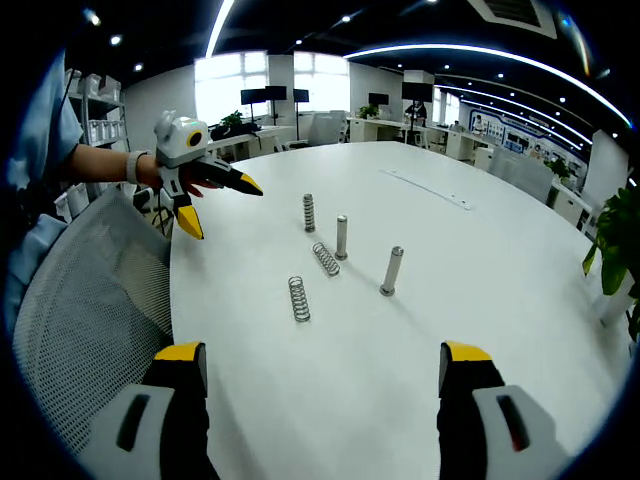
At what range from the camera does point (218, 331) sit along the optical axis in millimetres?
187

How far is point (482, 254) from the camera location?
27.7 centimetres

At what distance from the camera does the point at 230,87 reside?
309.3 centimetres

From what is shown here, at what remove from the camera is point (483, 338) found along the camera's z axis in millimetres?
165

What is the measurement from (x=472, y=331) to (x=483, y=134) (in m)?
6.937

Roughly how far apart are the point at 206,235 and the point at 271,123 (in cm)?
455.8

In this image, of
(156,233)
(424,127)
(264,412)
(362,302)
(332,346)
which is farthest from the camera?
(424,127)

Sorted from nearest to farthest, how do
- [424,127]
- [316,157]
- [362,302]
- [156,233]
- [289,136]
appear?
1. [362,302]
2. [156,233]
3. [316,157]
4. [424,127]
5. [289,136]

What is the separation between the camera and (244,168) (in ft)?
2.172

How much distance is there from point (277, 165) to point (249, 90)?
4007 millimetres

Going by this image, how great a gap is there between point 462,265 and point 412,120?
3.475 m

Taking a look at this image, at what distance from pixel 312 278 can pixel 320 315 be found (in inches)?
2.15

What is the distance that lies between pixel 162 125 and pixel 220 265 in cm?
22.0

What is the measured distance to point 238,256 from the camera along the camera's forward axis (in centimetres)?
28.4

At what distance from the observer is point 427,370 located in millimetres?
151

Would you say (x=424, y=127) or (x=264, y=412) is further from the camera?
(x=424, y=127)

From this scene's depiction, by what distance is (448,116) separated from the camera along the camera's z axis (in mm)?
5054

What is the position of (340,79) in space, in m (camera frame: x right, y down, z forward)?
(0.409, -4.207, 4.053)

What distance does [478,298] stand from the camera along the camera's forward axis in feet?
0.686

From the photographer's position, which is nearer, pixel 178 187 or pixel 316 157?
pixel 178 187

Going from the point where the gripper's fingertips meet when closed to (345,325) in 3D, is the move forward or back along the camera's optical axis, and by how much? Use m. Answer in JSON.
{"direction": "forward", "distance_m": 0.072}

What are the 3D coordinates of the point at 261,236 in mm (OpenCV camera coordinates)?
(-99, -17, 323)

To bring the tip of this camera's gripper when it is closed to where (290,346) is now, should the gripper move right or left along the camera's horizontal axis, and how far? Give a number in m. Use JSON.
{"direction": "left", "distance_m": 0.035}

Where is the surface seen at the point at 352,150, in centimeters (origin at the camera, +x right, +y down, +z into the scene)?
(12.2, -41.8, 83.9)

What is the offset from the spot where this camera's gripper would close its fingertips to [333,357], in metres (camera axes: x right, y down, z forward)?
(0.004, 0.036, 0.044)

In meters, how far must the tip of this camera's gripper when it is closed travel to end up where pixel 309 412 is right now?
0.070

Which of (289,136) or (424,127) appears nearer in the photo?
(424,127)
